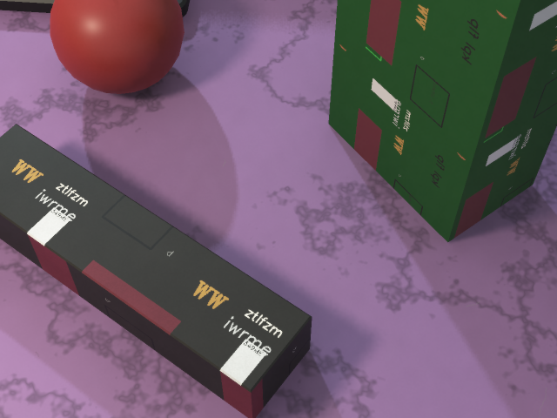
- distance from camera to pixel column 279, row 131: 501 mm
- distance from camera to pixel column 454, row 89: 382 mm
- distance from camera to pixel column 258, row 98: 515 mm
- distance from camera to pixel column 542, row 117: 416 mm
